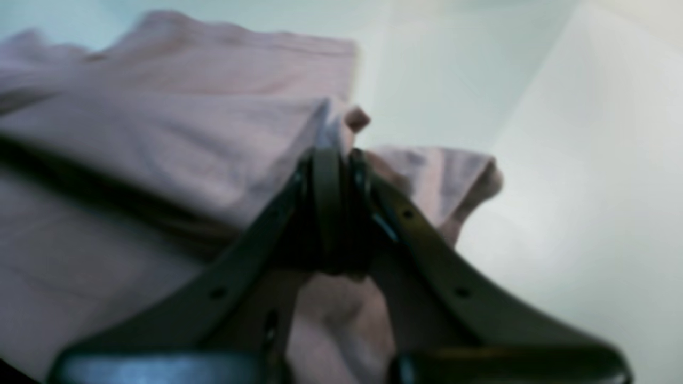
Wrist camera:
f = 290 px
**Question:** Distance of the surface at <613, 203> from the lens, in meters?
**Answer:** 0.201 m

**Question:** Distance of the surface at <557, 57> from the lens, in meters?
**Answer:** 0.245 m

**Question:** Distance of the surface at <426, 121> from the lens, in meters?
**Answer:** 0.209 m

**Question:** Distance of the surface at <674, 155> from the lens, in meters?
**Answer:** 0.221 m

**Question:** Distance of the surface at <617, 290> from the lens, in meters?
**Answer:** 0.180 m

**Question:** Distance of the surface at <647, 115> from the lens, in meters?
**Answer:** 0.233 m

